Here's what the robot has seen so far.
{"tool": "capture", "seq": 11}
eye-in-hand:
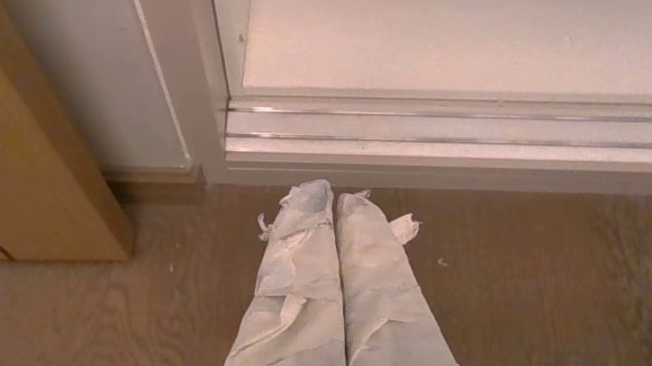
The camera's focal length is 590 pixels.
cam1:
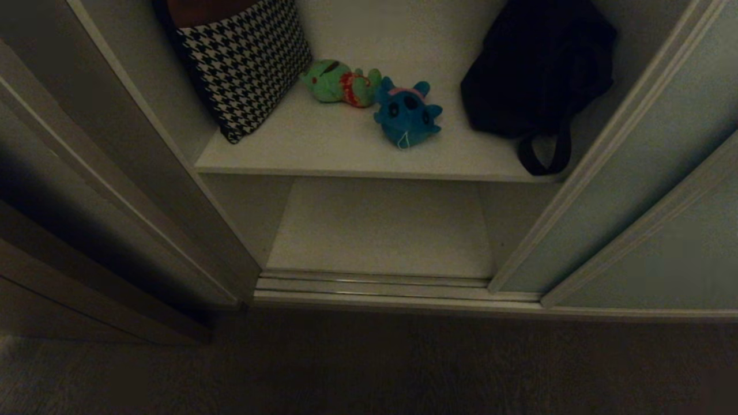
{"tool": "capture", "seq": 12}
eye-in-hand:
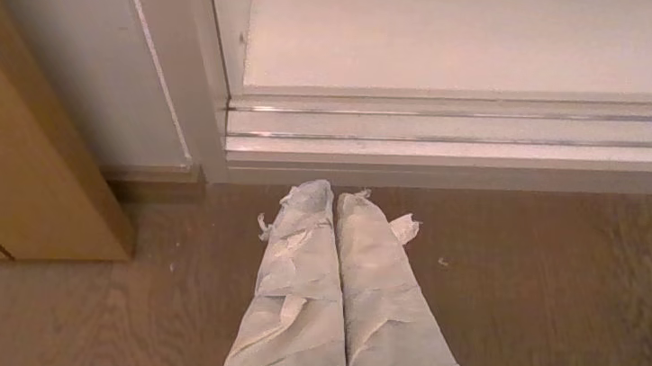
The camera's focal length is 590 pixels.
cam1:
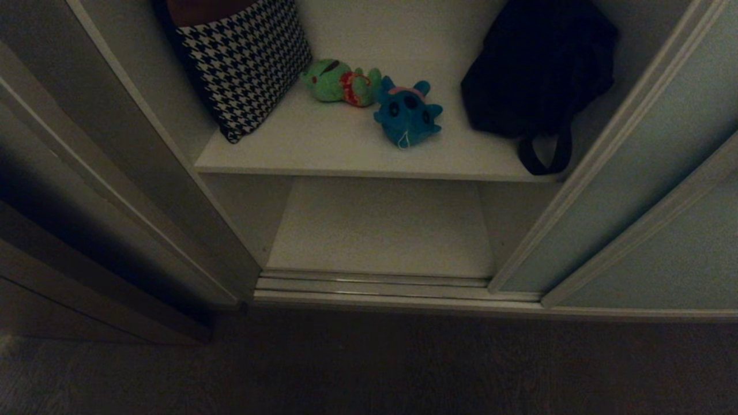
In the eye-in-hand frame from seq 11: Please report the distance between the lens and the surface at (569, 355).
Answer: 0.712 m
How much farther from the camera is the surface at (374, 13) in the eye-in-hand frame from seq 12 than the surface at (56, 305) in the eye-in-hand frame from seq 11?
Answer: 0.161 m
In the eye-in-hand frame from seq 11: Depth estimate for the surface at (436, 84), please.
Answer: 0.813 m
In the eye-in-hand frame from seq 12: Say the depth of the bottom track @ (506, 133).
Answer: 0.782 m
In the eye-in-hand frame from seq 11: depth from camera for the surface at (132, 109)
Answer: 0.642 m
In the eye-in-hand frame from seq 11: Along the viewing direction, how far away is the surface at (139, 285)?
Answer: 0.729 m
